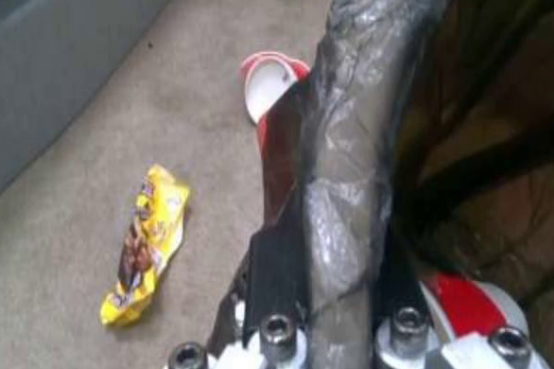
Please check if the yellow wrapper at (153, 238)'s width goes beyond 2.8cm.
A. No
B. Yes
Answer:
B
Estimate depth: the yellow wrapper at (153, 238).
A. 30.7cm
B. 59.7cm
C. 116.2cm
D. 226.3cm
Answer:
B
